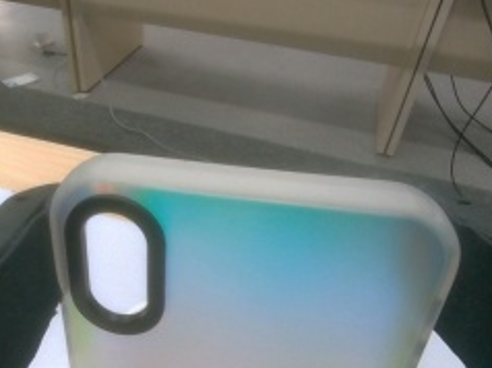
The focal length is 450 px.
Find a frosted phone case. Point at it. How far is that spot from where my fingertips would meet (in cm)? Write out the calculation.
Where the fingertips would meet: at (227, 204), depth ~ 11.2 cm
Frosted phone case: at (302, 267), depth ~ 7.7 cm
Forward = object depth - fingertip depth = 7.7 - 11.2 = -3.5 cm
Right of the fingertips ~ 1.0 cm
Down from the fingertips ~ 0.9 cm
Straight-line distance = sqrt(forward**2 + right**2 + down**2) = sqrt((-3.5)**2 + 1.0**2 + 0.9**2) = 3.7 cm
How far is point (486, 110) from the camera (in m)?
1.77
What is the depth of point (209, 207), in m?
0.07
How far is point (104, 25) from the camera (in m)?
1.81
